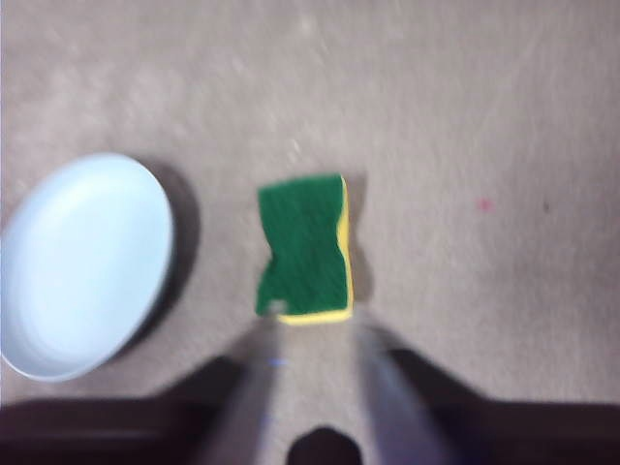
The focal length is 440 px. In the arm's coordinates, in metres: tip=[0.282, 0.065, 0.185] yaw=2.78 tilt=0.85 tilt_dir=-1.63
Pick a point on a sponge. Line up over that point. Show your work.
Sponge: pixel (304, 210)
Where the gripper would land: (401, 378)
Offset right in the picture ≈ -0.057 m
Offset up in the picture ≈ 0.113 m
Picture right, in the arm's axes = (cos(yaw), sin(yaw)) = (cos(2.78), sin(2.78)) = (-0.935, 0.354)
Picture up, in the arm's axes = (-sin(yaw), cos(yaw)) = (-0.354, -0.935)
Move = offset right × picture right + offset up × picture up = -0.057 × (-0.935, 0.354) + 0.113 × (-0.354, -0.935) = (0.013, -0.126) m
New position = tip + move = (0.282, 0.065) + (0.013, -0.126) = (0.295, -0.061) m
Distance to move = √(0.013² + (-0.126)²) = 0.127 m
Lined up before the move (within 0.02 m)? 0.127 ≥ 0.02, so no
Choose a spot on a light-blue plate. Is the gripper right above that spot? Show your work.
Light-blue plate: pixel (87, 242)
Where the gripper would land: (401, 378)
Offset right in the picture ≈ -0.284 m
Offset up in the picture ≈ 0.129 m
Picture right, in the arm's axes = (cos(yaw), sin(yaw)) = (cos(2.78), sin(2.78)) = (-0.935, 0.354)
Picture up, in the arm's axes = (-sin(yaw), cos(yaw)) = (-0.354, -0.935)
Move = offset right × picture right + offset up × picture up = -0.284 × (-0.935, 0.354) + 0.129 × (-0.354, -0.935) = (0.220, -0.221) m
New position = tip + move = (0.282, 0.065) + (0.220, -0.221) = (0.502, -0.156) m
Distance to move = √(0.220² + (-0.221)²) = 0.312 m
Lined up (within 0.02 m)? 0.312 ≥ 0.02, so no
